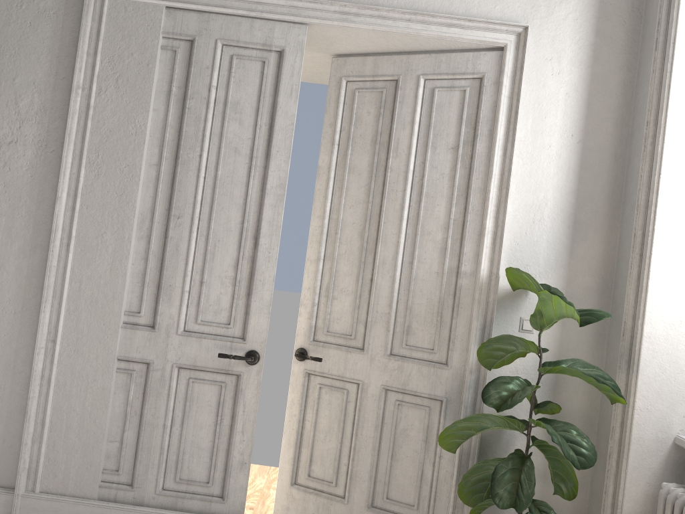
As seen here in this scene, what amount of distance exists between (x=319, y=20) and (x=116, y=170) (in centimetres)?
136

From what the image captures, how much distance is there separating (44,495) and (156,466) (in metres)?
0.60

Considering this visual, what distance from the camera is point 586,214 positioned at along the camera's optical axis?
10.4 ft

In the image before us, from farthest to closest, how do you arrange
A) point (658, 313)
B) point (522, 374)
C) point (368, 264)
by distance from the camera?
1. point (368, 264)
2. point (522, 374)
3. point (658, 313)

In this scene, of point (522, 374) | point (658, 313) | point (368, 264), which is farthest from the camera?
point (368, 264)

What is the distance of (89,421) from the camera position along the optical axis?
3.16m

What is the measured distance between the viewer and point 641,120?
10.0ft

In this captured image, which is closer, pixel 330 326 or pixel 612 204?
pixel 612 204

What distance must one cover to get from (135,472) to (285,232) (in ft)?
137

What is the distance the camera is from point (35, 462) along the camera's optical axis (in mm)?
3154

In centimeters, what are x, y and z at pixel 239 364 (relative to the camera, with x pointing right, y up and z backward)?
(-55, -55, -318)

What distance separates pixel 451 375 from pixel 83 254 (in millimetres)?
2085

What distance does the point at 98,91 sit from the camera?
10.6ft

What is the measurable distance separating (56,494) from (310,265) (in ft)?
6.06

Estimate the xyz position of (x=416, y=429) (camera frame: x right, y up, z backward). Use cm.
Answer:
(41, -92, -326)

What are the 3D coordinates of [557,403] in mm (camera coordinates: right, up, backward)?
(1136, -749, -3133)

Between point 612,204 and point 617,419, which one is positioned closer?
point 617,419

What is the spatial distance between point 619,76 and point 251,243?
85.5 inches

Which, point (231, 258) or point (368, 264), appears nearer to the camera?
point (231, 258)

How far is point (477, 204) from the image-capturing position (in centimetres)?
320

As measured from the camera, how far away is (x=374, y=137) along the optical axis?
3495 mm

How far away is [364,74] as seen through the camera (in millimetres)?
3531

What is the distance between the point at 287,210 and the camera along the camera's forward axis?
44489 mm
